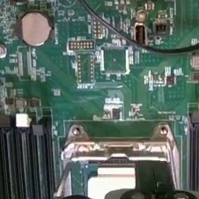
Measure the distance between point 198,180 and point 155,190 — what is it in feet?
0.380

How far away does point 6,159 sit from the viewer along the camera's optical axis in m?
0.235

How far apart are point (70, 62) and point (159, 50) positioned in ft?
0.191

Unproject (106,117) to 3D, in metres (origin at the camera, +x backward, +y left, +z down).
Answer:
(-0.224, -0.005, 0.011)

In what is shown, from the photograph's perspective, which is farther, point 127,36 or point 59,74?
point 59,74

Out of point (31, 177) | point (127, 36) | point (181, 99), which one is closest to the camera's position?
point (127, 36)

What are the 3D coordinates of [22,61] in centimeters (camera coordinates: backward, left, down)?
(-22.3, 4.9, -2.5)

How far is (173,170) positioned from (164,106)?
0.041 meters

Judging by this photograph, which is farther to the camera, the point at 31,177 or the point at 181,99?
the point at 31,177

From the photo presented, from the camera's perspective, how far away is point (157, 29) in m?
0.201

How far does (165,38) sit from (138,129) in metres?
0.061

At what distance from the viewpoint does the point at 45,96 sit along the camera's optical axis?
0.226 meters

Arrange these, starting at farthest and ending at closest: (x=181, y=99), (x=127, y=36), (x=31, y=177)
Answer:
(x=31, y=177)
(x=181, y=99)
(x=127, y=36)

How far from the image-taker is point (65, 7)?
0.211m

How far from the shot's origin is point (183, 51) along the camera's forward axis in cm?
19.4

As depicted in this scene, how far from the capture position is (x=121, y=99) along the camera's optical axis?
8.67 inches

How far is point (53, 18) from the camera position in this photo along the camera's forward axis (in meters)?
0.214

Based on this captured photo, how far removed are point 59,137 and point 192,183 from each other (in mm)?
91

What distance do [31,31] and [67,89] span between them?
4.2cm

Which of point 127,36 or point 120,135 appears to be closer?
point 127,36

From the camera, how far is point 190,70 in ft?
0.691

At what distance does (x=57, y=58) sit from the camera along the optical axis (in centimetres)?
21.9

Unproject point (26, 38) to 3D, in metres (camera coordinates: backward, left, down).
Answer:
(-0.213, 0.045, -0.038)
